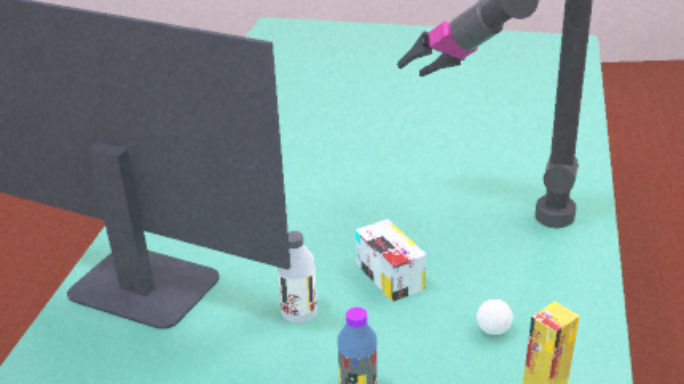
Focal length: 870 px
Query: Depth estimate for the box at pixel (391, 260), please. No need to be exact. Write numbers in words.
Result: One hundred forty-two centimetres.
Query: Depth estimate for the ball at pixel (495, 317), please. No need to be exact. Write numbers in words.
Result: One hundred thirty-four centimetres.
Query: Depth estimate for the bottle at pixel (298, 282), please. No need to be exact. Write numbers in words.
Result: One hundred thirty-seven centimetres.
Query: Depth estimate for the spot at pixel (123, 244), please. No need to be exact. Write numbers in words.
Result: One hundred forty-two centimetres.
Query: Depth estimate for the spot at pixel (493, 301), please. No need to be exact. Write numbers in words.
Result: One hundred thirty-five centimetres.
